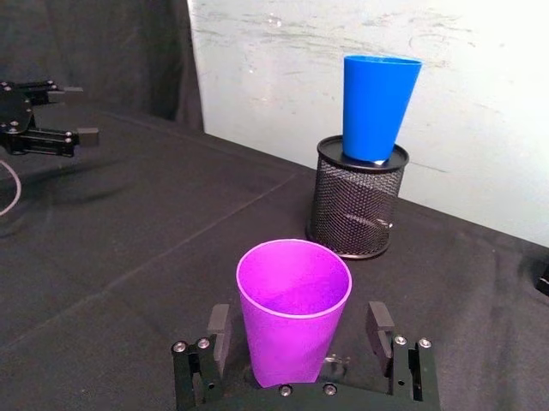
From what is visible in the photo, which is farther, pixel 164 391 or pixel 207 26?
pixel 207 26

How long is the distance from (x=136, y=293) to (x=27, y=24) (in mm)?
709

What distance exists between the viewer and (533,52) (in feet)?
1.67

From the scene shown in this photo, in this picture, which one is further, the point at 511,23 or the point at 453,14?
the point at 453,14

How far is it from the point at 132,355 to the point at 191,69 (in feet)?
3.01

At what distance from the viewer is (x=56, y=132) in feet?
1.05

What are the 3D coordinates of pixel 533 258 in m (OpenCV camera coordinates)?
(0.269, 0.054, 0.347)

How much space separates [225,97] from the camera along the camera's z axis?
0.97 meters

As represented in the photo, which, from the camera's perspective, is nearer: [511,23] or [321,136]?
[511,23]

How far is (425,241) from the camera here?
363mm

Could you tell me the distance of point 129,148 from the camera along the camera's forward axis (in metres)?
0.56

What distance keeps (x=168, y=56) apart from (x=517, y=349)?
0.96 m

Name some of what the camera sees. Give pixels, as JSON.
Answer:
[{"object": "purple cup", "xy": [293, 309]}]

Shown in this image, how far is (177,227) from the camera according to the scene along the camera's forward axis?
364mm

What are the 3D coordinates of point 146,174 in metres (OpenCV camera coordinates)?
(-0.180, -0.045, 0.476)

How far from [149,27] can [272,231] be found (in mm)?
750

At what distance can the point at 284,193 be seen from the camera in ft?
1.46

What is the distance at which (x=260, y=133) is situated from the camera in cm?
93.8
